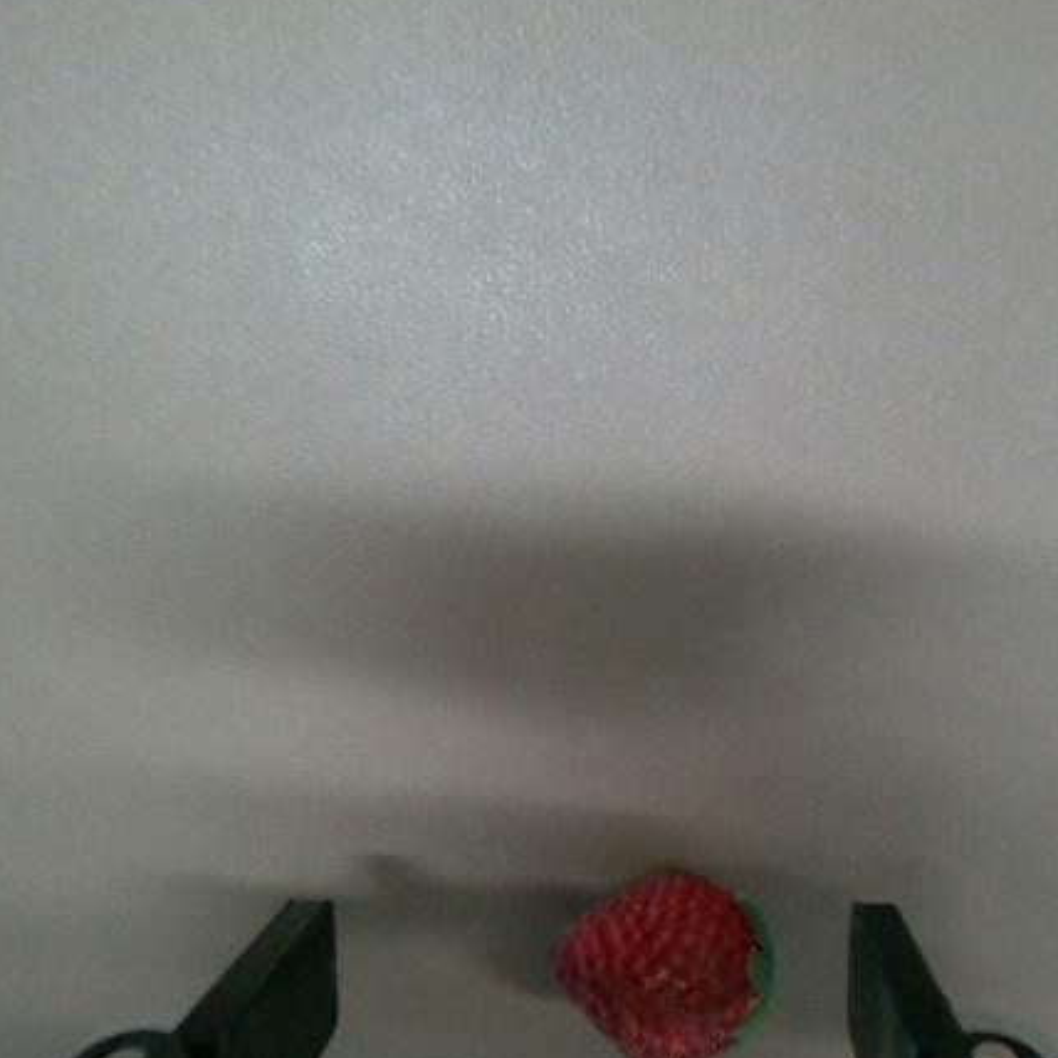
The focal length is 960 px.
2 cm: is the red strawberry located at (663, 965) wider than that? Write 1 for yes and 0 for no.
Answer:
1
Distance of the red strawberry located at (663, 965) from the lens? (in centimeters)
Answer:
15.5 cm
